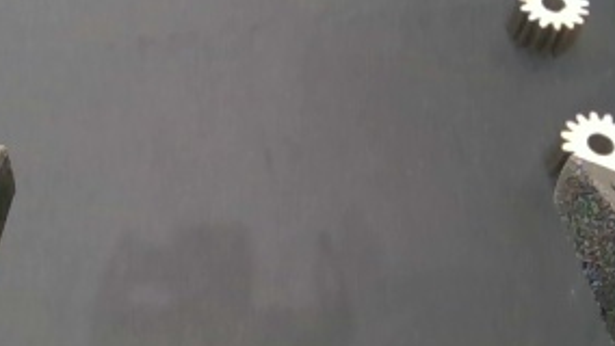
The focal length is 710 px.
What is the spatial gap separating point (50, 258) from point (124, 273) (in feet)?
0.137

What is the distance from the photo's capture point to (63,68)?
16.82 inches

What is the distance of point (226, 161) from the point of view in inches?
15.92

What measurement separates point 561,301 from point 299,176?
15.3cm

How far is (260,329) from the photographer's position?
14.05 inches

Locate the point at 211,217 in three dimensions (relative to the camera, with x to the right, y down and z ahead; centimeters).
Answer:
(-5.4, 2.5, 38.6)

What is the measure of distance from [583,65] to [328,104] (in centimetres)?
16.2

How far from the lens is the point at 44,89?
41.8 centimetres

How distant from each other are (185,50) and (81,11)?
0.077 metres

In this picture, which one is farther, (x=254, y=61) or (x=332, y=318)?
(x=254, y=61)

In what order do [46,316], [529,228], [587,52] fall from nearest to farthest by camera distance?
[46,316]
[529,228]
[587,52]

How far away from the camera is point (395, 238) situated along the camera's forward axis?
38.8 centimetres

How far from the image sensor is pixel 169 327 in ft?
1.159

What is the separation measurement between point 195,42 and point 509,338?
25.3 centimetres

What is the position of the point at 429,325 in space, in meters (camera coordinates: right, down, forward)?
(0.061, 0.078, 0.367)

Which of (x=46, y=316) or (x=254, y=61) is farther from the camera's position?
(x=254, y=61)

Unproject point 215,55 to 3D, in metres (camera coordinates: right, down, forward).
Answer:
(-0.059, -0.074, 0.441)

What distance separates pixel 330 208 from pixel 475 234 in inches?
3.13

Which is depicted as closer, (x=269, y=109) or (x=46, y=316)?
(x=46, y=316)

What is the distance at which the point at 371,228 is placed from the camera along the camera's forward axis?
391mm

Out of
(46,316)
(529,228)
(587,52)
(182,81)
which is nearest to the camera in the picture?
(46,316)

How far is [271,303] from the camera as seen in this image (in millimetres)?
364

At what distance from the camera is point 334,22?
46.1cm
